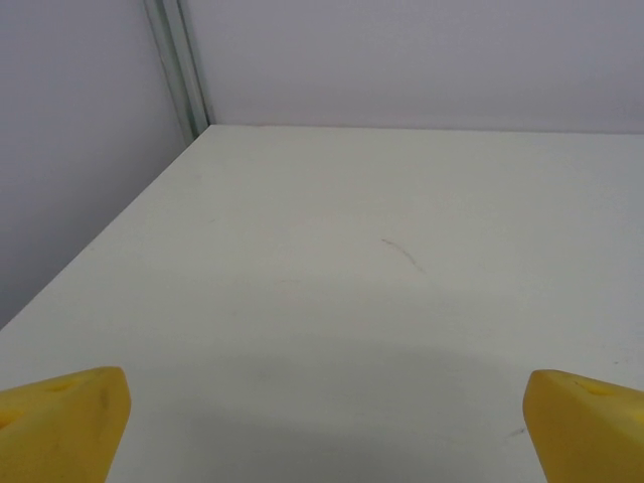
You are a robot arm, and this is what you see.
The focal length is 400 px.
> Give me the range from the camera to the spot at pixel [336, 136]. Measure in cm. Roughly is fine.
It's roughly 43 cm from the lens.
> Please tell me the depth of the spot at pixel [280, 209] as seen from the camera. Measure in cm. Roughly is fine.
It's roughly 32 cm from the lens.
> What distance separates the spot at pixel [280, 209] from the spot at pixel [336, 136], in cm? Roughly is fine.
The distance is about 15 cm.
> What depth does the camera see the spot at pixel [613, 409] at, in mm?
Roughly 70 mm.
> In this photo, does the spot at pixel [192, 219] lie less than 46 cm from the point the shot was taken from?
yes
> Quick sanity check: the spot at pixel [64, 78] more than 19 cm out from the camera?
yes
